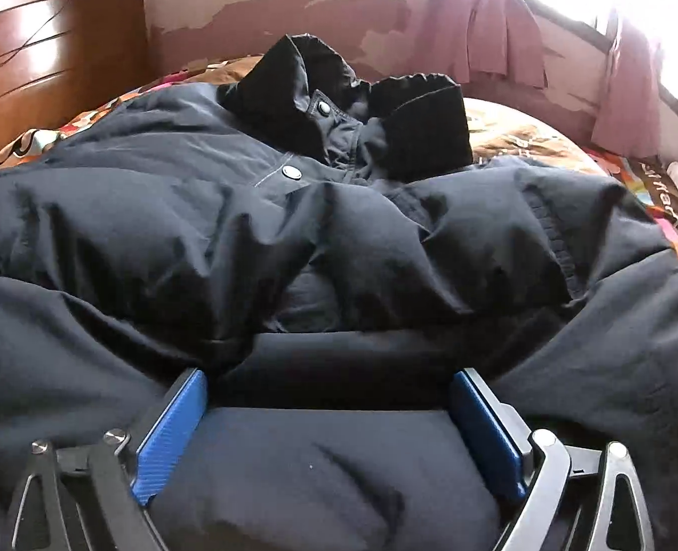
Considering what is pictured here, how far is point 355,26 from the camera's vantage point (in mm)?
790

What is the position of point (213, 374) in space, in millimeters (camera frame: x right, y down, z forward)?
(-43, 34, 96)

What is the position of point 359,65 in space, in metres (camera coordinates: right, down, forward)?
(0.075, -0.710, 0.880)

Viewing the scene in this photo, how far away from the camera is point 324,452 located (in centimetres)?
7.3

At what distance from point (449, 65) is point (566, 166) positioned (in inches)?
27.32

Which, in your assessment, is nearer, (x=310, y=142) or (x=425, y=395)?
(x=425, y=395)

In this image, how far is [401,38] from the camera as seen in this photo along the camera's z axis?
789mm

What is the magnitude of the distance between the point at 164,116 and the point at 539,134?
0.415 m

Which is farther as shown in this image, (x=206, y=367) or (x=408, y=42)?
(x=408, y=42)

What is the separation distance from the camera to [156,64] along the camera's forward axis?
2.976 ft

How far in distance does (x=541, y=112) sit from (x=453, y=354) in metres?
1.135

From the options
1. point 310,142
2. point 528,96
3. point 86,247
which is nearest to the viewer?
point 86,247

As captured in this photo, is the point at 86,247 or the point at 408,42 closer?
the point at 86,247

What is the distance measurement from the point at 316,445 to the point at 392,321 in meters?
0.045

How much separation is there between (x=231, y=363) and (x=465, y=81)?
99.1 centimetres

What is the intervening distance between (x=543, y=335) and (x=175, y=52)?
142.6 cm

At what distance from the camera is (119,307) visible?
0.088 metres

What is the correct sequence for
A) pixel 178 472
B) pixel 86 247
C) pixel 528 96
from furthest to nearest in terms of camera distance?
pixel 528 96, pixel 86 247, pixel 178 472

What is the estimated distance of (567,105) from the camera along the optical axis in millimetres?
759

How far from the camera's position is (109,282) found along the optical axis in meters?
0.086

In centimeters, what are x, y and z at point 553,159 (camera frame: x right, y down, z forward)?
(25.4, -13.9, 28.3)

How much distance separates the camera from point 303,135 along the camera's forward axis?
0.218 meters

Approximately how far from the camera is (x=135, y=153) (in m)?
0.141
